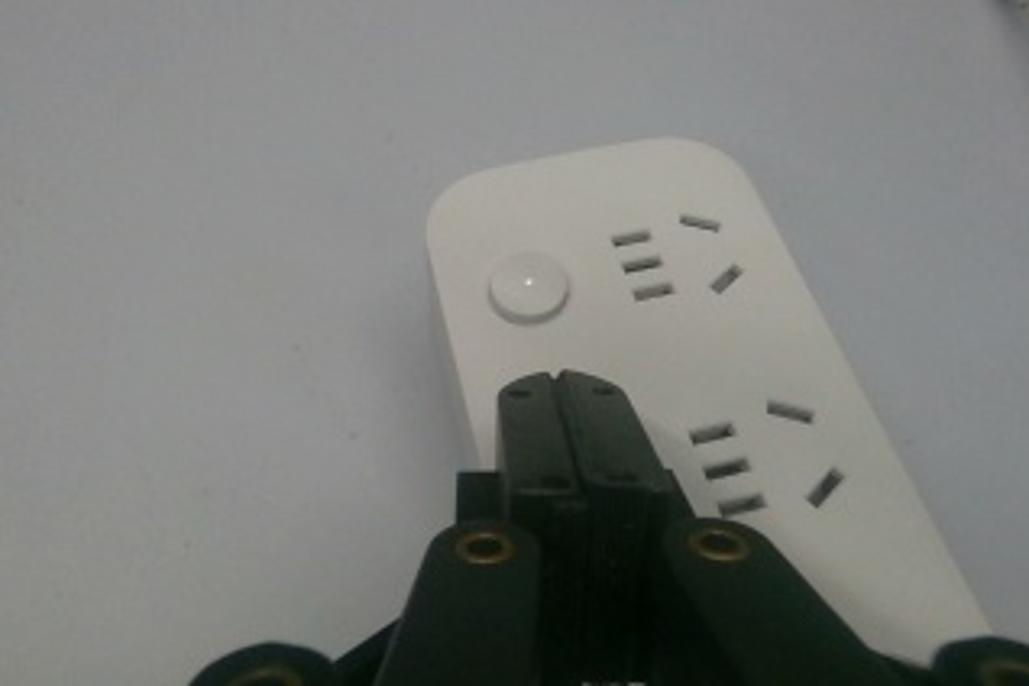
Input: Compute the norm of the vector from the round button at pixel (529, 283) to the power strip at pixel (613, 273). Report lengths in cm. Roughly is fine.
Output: ~2 centimeters
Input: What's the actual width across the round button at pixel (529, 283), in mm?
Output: ~15 millimeters
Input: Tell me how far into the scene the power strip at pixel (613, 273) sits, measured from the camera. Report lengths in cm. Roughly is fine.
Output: ~14 centimeters
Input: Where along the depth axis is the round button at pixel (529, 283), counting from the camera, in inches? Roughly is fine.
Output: ~5 inches
